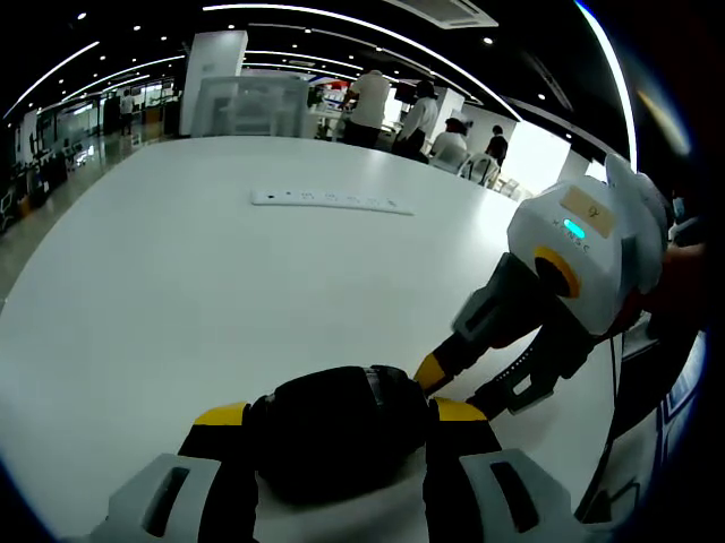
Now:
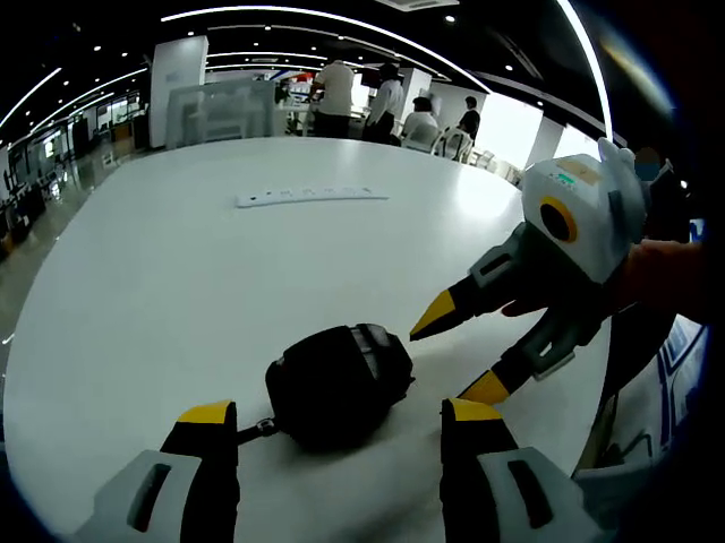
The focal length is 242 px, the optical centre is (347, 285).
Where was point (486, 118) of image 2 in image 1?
[514, 146]
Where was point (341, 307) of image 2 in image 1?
[351, 324]
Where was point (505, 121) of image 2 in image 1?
[533, 151]
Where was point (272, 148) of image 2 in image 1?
[299, 149]
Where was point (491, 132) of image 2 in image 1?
[517, 161]
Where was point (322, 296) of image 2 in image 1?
[331, 310]
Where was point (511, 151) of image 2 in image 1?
[535, 181]
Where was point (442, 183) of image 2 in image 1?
[467, 207]
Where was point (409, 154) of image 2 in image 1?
[436, 173]
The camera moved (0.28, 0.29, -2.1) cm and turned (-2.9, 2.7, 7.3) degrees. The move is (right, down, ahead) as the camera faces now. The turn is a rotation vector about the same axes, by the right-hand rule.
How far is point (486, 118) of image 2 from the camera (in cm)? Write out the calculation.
Match in image 1: (514, 146)
Lens distortion: too large to triangulate
Estimated depth ≈ 357.5 cm
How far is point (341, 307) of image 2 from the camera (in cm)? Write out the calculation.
Match in image 1: (351, 324)
Lens distortion: small
With the camera's turn undone = (351, 324) rotated by (2.9, -2.7, -7.3) degrees = (344, 311)
Shift in y = 311 - 307 = 4 px, too small to triangulate
Estimated depth ≈ 23.6 cm
